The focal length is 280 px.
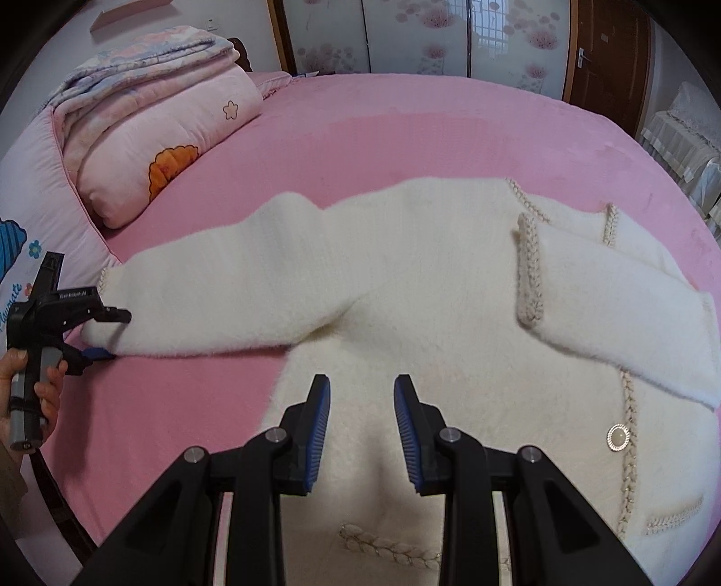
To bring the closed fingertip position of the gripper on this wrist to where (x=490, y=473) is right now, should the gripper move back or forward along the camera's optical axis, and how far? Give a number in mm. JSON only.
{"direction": "back", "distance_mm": 69}

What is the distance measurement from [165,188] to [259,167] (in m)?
0.265

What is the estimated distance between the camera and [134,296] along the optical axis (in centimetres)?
26.8

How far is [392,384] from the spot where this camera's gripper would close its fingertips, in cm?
6.3

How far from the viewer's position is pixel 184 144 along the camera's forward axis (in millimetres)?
465

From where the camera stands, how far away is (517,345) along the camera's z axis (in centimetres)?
18.9

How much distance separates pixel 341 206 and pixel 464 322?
0.193 meters

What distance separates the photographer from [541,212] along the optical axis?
10.77 inches

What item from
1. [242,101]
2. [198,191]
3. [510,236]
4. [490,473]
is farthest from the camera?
[242,101]

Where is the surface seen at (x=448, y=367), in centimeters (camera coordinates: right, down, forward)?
(6.2, 4.0, 18.8)

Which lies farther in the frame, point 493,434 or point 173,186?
point 173,186

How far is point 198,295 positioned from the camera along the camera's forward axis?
0.248 meters

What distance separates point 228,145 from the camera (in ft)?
1.829

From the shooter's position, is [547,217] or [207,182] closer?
[547,217]

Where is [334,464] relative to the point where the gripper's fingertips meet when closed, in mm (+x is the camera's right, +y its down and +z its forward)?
(-19, 63, 29)

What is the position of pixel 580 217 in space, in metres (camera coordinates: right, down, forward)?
(0.294, -0.126, 0.270)

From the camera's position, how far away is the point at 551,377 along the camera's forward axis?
17.0cm

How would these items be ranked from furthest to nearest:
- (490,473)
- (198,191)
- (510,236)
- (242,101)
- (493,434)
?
(242,101) → (198,191) → (510,236) → (493,434) → (490,473)

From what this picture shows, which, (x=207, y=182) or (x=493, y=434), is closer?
(x=493, y=434)

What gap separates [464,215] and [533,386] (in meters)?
0.192

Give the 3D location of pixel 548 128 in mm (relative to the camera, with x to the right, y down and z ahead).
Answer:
(504, -491, 493)

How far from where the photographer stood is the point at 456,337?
0.653ft

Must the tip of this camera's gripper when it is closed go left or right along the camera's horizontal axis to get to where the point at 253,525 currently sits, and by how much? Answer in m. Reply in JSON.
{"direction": "left", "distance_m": 0.024}

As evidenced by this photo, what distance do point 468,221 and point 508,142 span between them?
0.332 metres

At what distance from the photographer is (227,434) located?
6.99 inches

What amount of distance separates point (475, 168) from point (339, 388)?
36.7 centimetres

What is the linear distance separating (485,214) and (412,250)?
10.7cm
